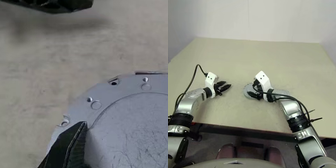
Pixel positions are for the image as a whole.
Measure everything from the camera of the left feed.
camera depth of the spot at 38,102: 7.1 in
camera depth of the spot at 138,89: 4.7 in
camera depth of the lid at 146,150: 3.9 in
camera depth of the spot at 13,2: 7.7 in
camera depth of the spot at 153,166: 3.7 in
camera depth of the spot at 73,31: 8.8 in
